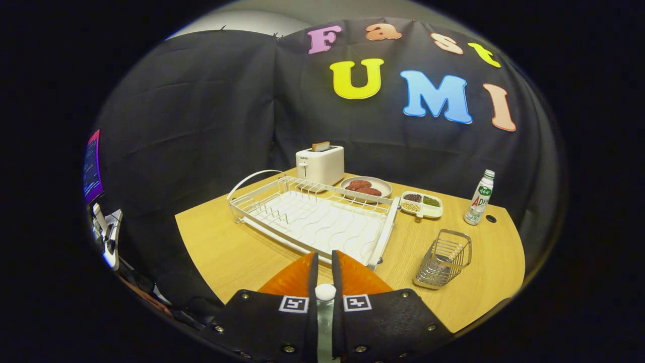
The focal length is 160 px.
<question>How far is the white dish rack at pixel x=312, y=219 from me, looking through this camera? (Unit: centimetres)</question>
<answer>Somewhere near 43.8 cm.</answer>
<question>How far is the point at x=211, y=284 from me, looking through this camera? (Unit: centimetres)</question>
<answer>Somewhere near 20.4 cm.</answer>
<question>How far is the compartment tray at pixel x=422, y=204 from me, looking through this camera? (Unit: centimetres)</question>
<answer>Somewhere near 48.8 cm.</answer>
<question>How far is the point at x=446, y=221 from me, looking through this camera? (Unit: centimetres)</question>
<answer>Somewhere near 40.8 cm.</answer>
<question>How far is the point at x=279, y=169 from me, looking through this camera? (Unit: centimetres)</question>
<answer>Somewhere near 111.0 cm.</answer>
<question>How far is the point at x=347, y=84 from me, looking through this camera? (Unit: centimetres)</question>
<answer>Somewhere near 68.9 cm.</answer>
